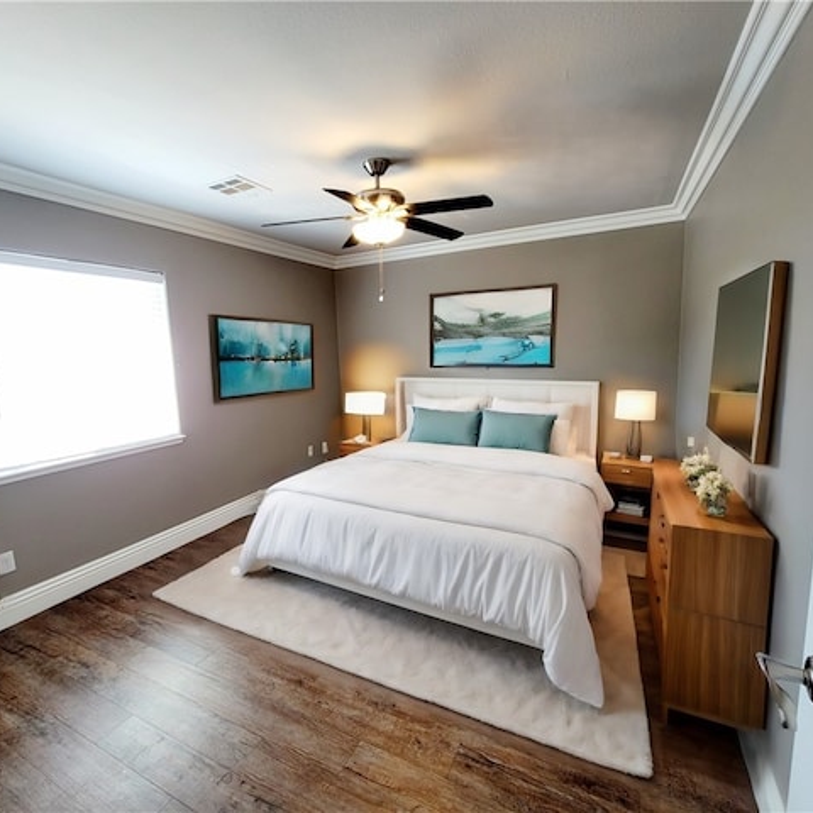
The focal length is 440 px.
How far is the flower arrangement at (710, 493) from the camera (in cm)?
168.3
